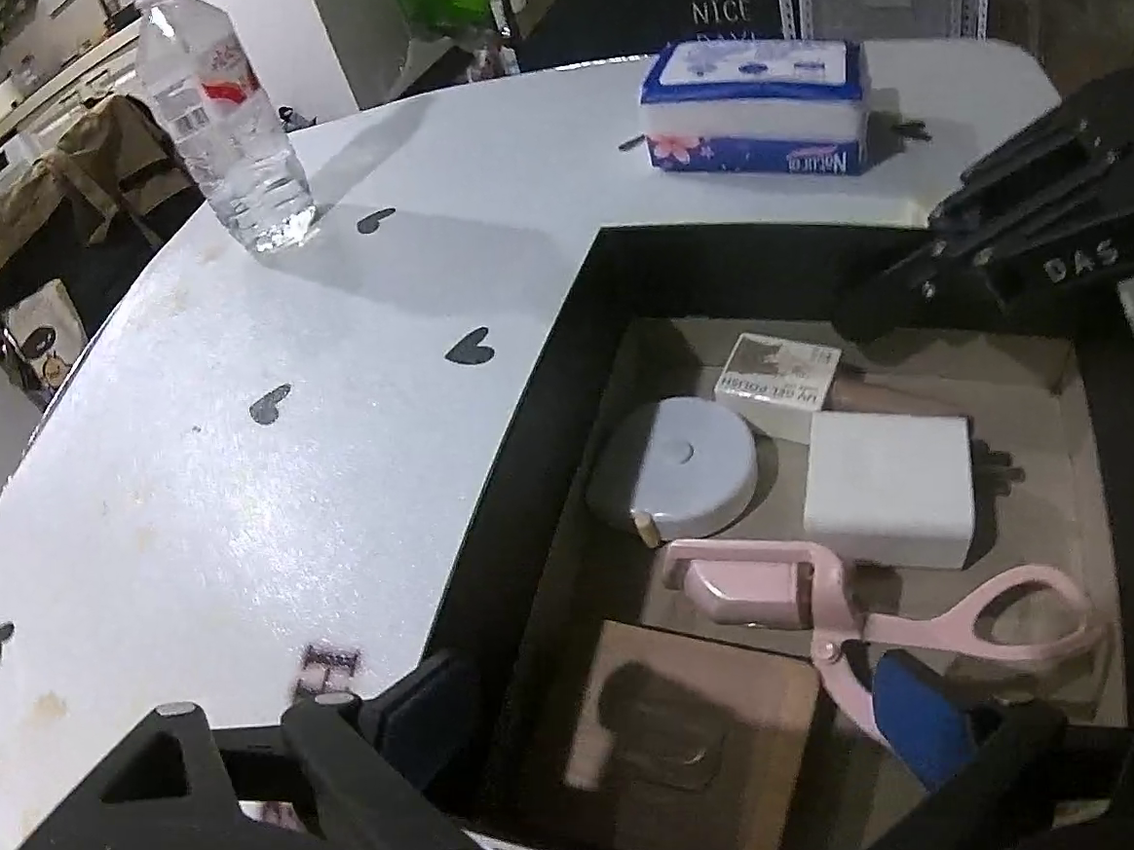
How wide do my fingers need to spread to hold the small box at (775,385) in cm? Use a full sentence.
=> The breadth of the small box at (775,385) is about 3.7cm.
